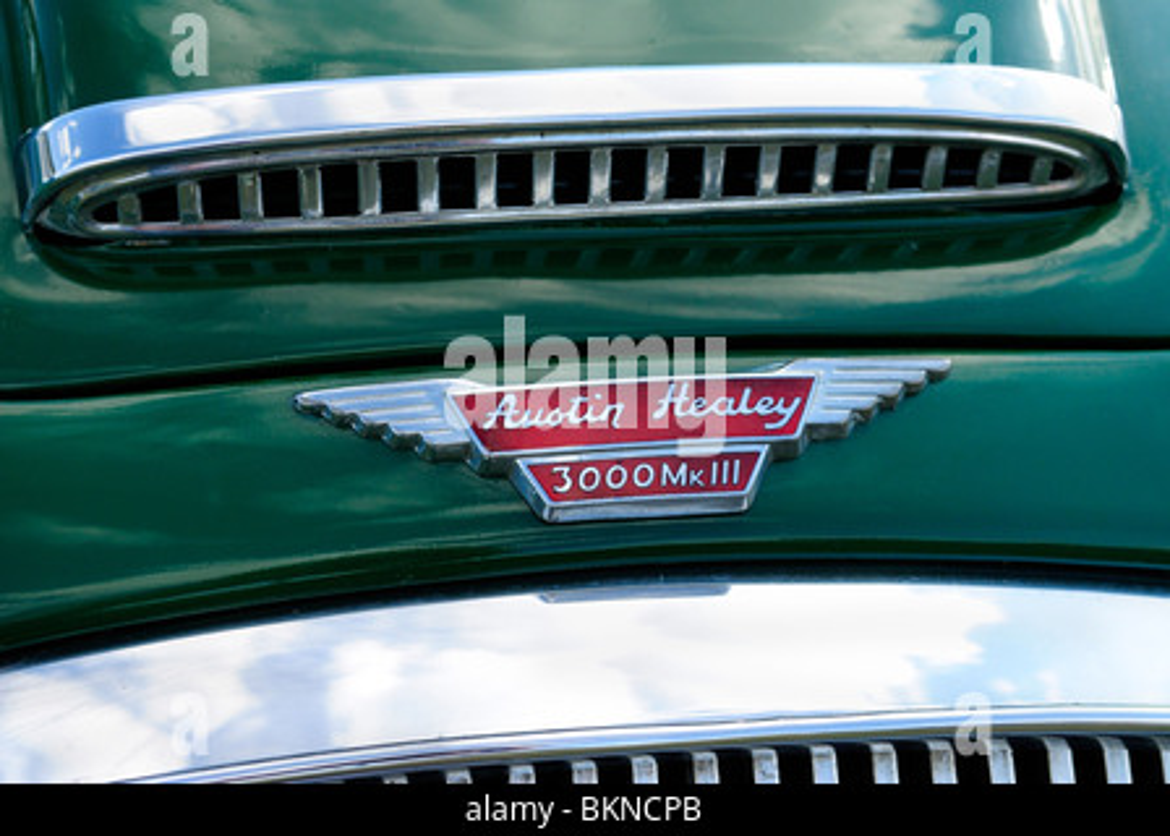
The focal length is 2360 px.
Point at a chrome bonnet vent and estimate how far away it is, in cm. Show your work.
Position in the image: (573, 152)
Edge pixels: (24, 168), (1121, 129)
Apparent span = sqrt((1121 - 24)^2 + (168 - 129)^2) = 1098 px
True span ≈ 40.2 cm
Depth = focal length * true span / apparent span = 2360 * 40.2 / 1098 = 86.4 cm
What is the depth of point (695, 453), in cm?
82.7
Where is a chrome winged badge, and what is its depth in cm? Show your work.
Position in the image: (630, 432)
Edge pixels: (296, 406), (949, 369)
Apparent span = sqrt((949 - 296)^2 + (406 - 369)^2) = 654 px
True span ≈ 22.9 cm
Depth = focal length * true span / apparent span = 2360 * 22.9 / 654 = 82.6 cm
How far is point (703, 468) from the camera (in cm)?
82.8
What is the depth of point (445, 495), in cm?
82.2
